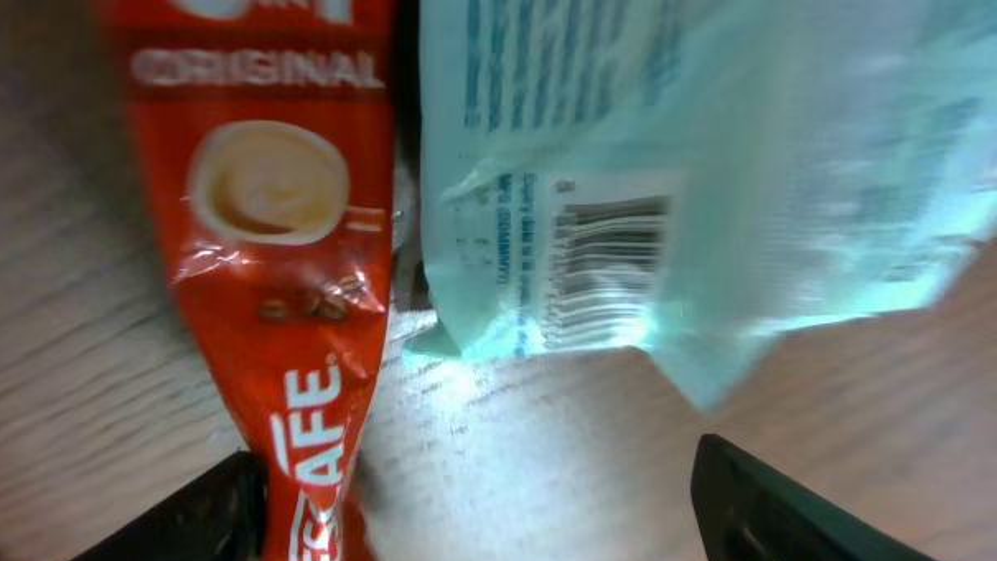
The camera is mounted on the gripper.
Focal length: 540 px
how far left-right is the red packet seen at (256, 75) relative to the hand
In m, please. Just the number. Count right as positive. -> -0.021
